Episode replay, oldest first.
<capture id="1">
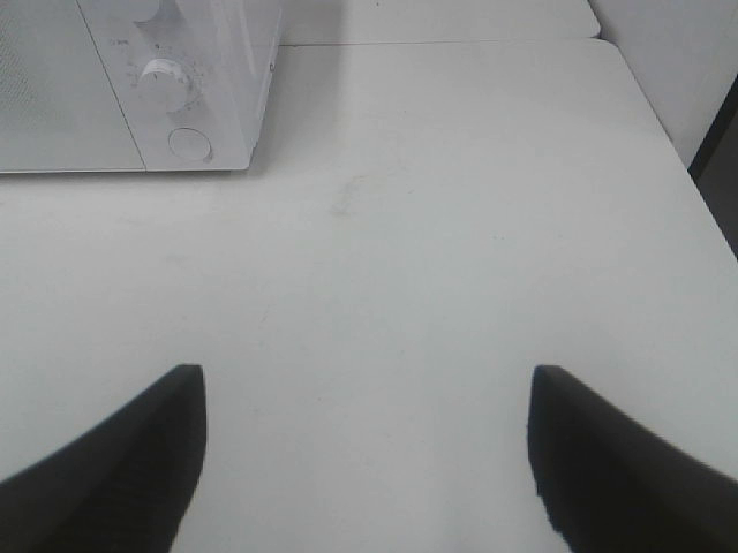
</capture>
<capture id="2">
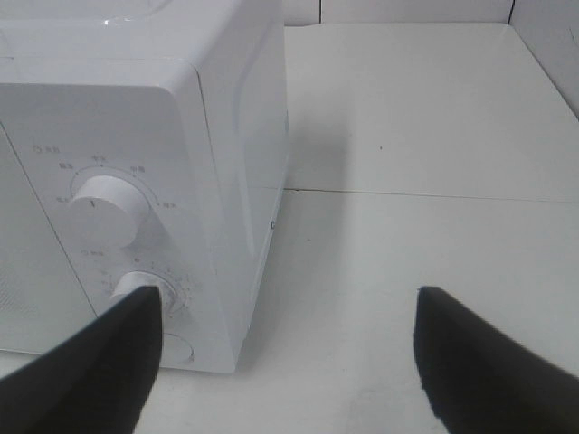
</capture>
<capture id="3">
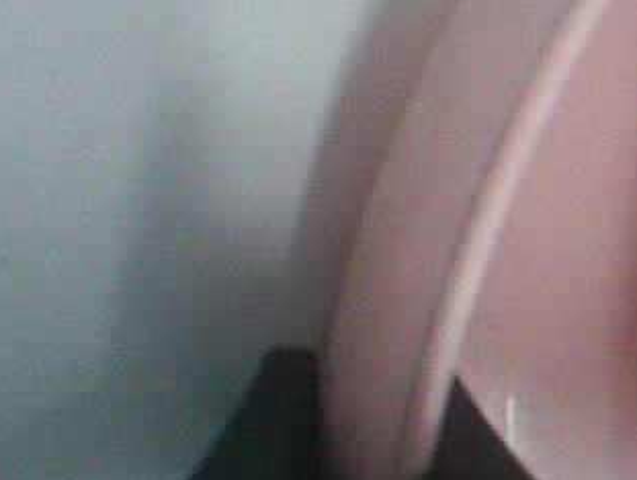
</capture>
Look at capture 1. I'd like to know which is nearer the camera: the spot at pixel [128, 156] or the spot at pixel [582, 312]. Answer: The spot at pixel [582, 312].
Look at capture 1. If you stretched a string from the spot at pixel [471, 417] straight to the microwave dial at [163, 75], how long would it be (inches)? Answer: 12.9 inches.
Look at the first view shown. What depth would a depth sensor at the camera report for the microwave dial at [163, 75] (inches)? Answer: 16.9 inches.
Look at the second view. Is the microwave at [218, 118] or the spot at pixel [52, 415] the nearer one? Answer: The spot at pixel [52, 415].
